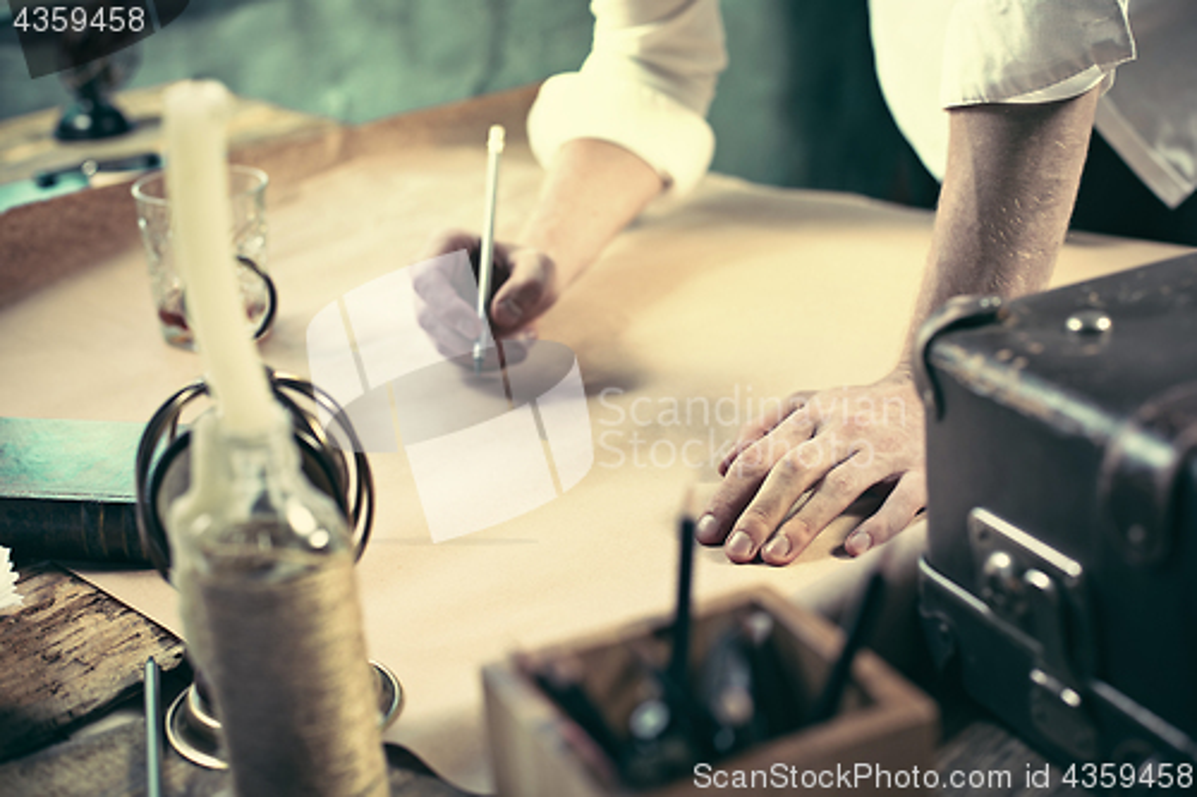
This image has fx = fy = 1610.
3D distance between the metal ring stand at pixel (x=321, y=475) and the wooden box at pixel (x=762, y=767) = 26.8 cm
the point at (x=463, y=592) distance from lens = 91.2 cm
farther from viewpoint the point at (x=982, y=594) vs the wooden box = the point at (x=982, y=594)
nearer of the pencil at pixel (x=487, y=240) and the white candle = the white candle
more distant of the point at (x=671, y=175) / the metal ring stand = the point at (x=671, y=175)
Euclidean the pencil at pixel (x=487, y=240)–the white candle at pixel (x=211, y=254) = 55.1 cm
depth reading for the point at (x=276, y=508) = 66.5 cm
